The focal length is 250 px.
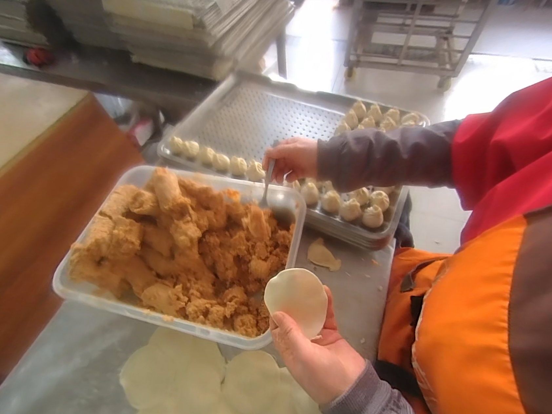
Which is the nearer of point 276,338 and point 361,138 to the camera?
point 276,338

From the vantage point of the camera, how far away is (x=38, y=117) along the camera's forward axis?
81.2 cm

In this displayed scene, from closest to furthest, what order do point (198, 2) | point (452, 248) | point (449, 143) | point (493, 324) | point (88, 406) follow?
point (493, 324)
point (449, 143)
point (88, 406)
point (198, 2)
point (452, 248)

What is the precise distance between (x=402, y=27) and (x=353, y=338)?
8.072 feet

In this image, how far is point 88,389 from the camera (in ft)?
1.424

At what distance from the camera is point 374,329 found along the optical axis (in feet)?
1.480

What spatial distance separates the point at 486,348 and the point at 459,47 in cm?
233.9

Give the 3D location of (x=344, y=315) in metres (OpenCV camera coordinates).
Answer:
(0.127, 0.203, 0.469)

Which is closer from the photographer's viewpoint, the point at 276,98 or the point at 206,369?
the point at 206,369

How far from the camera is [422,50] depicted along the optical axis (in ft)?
6.808

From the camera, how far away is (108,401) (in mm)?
424

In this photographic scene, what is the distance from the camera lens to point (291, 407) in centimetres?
39.2

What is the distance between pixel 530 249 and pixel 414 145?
213 millimetres

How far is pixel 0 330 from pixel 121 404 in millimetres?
699

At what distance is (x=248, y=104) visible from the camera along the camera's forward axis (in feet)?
2.414

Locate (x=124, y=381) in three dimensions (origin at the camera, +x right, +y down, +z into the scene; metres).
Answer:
(-0.263, 0.302, 0.435)

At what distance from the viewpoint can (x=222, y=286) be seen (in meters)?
0.509

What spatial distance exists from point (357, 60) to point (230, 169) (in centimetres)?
189.6

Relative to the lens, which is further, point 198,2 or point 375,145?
point 198,2

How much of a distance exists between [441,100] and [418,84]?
0.680 ft

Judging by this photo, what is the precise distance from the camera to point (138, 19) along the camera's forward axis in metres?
0.765

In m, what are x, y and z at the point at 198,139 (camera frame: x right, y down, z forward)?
(-0.206, -0.178, 0.667)

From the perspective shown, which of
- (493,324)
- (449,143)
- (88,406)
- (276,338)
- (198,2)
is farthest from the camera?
(198,2)
